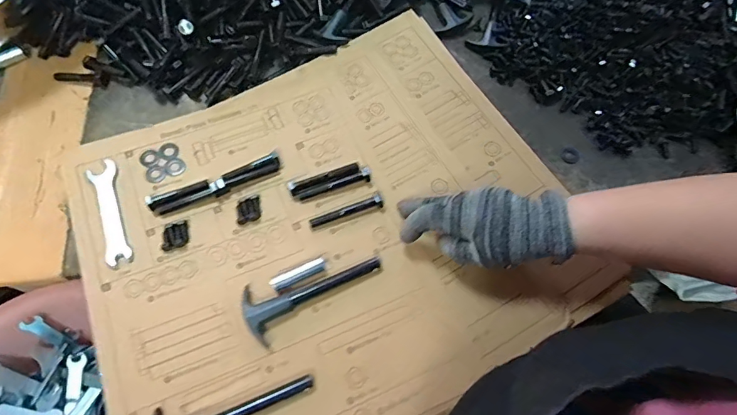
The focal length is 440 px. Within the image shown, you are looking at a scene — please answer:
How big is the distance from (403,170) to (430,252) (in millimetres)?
93

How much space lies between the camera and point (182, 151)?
46.0 cm

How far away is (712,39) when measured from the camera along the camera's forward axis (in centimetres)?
50.7

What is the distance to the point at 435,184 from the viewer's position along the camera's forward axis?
0.455 meters

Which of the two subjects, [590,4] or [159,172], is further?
[590,4]

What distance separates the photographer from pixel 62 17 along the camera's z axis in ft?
1.689

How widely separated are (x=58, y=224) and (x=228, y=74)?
24.1 cm

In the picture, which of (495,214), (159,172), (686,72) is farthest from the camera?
(686,72)

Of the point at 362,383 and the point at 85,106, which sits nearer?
the point at 362,383

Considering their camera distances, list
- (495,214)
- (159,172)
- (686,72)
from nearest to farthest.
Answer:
(495,214), (159,172), (686,72)

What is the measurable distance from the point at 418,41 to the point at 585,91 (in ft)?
0.673

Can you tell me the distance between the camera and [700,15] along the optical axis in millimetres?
504

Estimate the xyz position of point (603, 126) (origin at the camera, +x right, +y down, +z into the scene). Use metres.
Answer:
(0.271, -0.094, 0.506)

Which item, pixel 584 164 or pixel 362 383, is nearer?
pixel 362 383

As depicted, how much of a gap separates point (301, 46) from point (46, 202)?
0.325 meters

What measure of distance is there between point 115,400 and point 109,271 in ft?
0.370

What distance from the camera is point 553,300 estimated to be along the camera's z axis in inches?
16.15

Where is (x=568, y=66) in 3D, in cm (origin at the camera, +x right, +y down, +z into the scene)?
(23.9, -16.8, 52.4)

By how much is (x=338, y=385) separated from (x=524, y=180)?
0.884 ft

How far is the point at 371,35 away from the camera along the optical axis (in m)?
0.534

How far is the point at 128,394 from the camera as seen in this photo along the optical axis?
36.1 cm

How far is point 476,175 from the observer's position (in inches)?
18.05

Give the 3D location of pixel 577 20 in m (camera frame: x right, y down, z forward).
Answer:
(0.245, -0.219, 0.515)
